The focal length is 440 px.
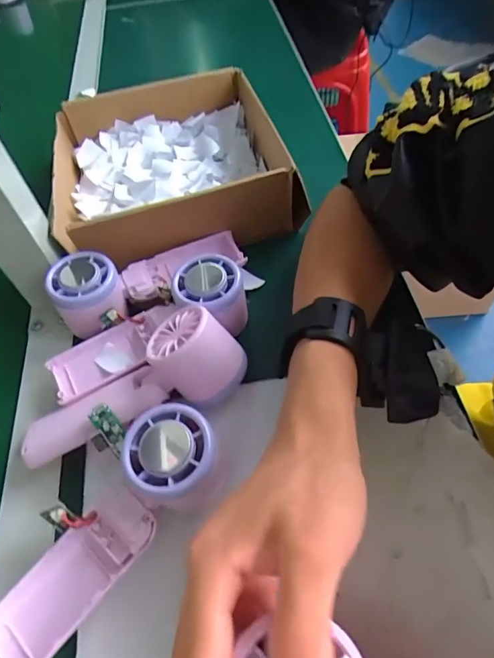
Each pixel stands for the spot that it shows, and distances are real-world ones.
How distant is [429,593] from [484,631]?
0.03 m

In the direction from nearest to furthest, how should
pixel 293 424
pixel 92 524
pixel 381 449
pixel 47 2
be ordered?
pixel 293 424, pixel 92 524, pixel 381 449, pixel 47 2

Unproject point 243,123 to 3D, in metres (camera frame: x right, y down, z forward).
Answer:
(-0.004, -0.238, 0.511)

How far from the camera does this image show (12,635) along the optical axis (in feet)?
0.81

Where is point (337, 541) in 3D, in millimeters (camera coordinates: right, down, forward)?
(35, 82, 170)

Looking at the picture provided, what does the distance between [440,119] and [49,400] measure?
1.108 ft

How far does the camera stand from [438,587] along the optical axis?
258 mm

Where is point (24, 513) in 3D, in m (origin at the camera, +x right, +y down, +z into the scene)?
(-0.154, 0.127, 0.309)

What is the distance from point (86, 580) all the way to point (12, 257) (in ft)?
0.81

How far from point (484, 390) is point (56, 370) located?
42.2cm

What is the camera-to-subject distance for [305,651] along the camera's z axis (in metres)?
0.15

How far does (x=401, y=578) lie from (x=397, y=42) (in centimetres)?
175.6

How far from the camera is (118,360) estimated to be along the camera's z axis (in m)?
0.36

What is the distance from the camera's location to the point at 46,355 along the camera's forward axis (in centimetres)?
37.6

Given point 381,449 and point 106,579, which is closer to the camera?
point 106,579

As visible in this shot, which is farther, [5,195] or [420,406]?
[5,195]

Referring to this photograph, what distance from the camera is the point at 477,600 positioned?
0.25 metres

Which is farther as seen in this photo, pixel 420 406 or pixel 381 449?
pixel 381 449

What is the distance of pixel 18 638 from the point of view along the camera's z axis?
0.24 meters

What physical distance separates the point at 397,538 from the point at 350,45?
1450mm

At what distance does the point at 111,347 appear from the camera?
1.180 feet

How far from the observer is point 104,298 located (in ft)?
1.17

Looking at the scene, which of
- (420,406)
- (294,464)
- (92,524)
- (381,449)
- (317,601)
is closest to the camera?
(317,601)
